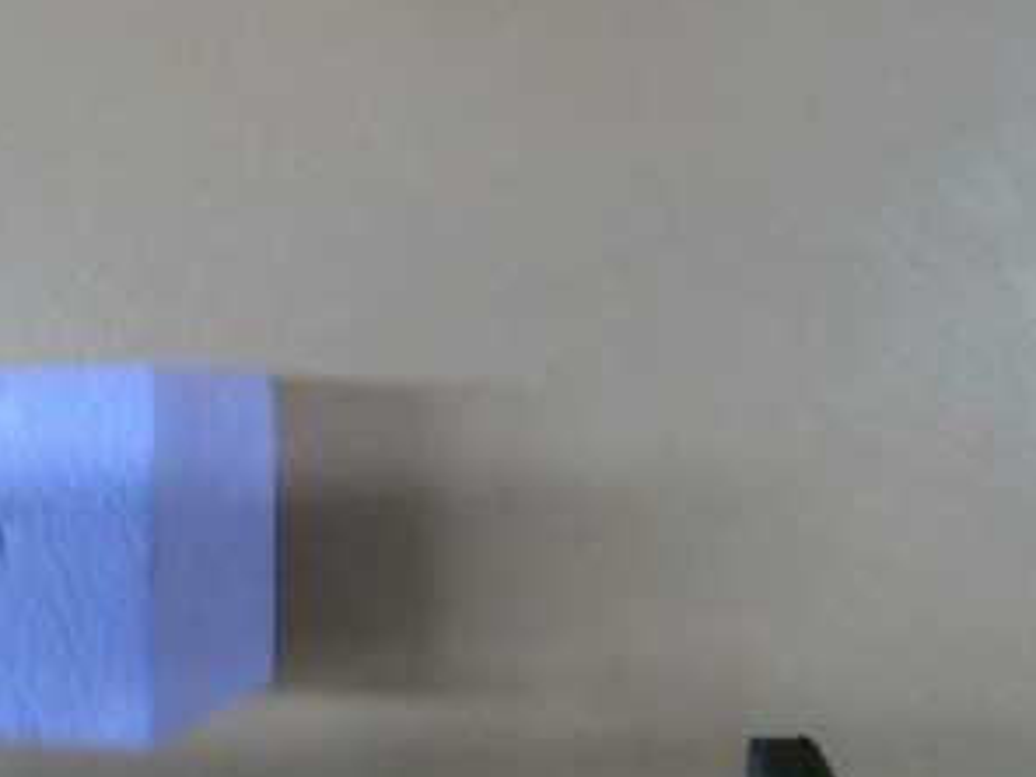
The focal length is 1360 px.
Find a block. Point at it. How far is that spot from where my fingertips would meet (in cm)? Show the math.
Where the fingertips would meet: at (353, 761), depth ≈ 16.4 cm
Block: at (50, 575), depth ≈ 21.0 cm
Ahead = object depth - fingertip depth = 21.0 - 16.4 = 4.6 cm
Right of the fingertips ≈ -5.0 cm
Down from the fingertips ≈ -1.2 cm
Distance = √(ahead² + right² + down²) = √(4.6² + (-5.0)² + (-1.2)²) = 6.9 cm
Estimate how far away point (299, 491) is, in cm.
26.2
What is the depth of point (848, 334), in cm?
24.4
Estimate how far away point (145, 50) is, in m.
0.278
